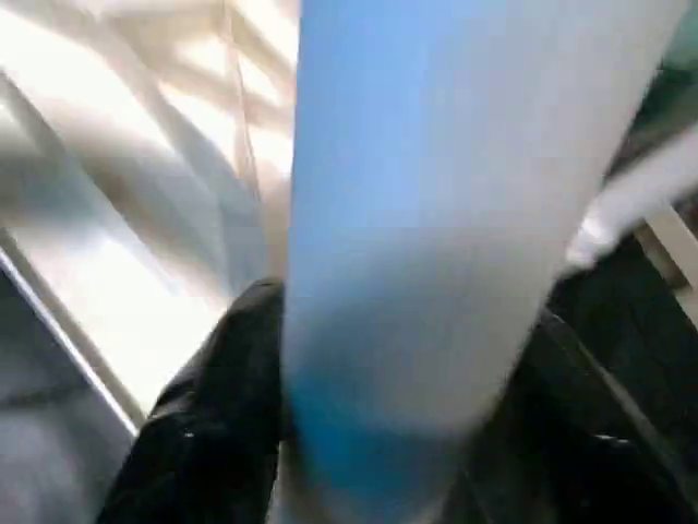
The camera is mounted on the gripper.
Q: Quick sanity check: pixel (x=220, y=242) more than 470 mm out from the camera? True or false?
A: False
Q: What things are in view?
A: A large pale blue-white object, black gripper fingers, a shiny metallic surface, a white rod-like item at the right and dark surfaces.
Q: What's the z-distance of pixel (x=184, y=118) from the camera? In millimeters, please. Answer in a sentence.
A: I'd say 283 mm.
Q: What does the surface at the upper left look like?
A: shiny and metallic, with bright reflections
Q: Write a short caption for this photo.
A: A blurry close-up of a pale, bluish object between two black gripper fingers, with a shiny metallic surface behind.
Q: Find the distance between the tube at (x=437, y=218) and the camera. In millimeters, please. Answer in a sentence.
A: It's roughly 51 mm from the lens.
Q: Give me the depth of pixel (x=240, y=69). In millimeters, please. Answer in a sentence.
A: It's roughly 326 mm from the lens.
